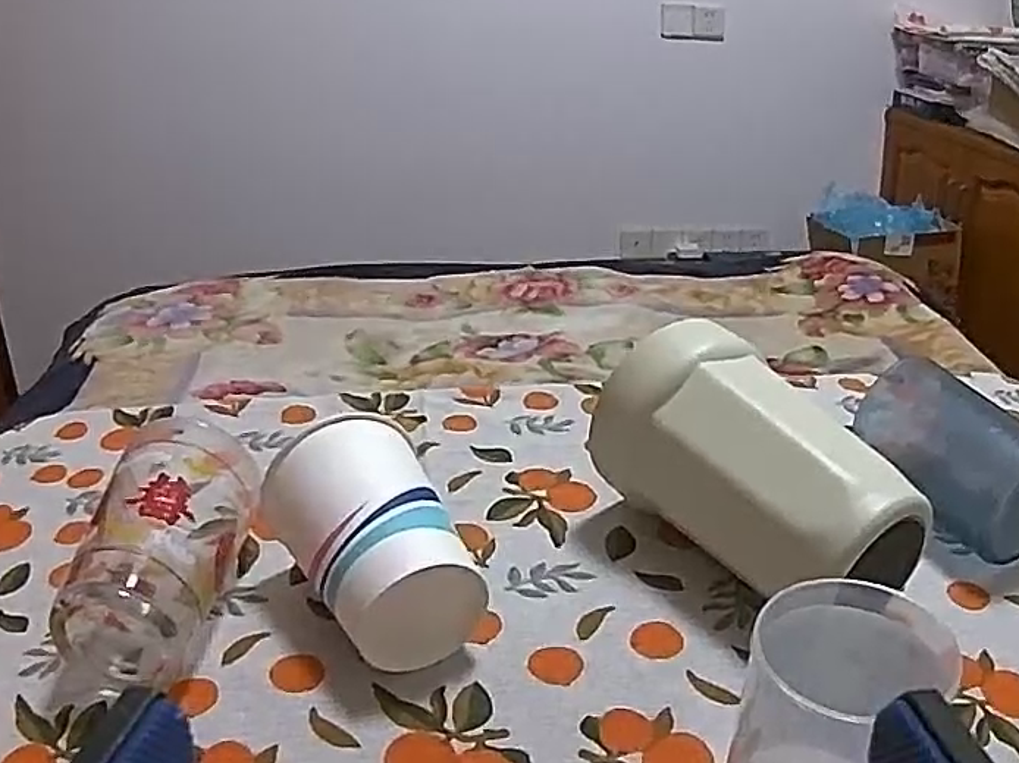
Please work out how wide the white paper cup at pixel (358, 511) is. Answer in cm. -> 5.7
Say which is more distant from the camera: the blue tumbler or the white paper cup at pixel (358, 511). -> blue tumbler
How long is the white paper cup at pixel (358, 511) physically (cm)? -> 10.2
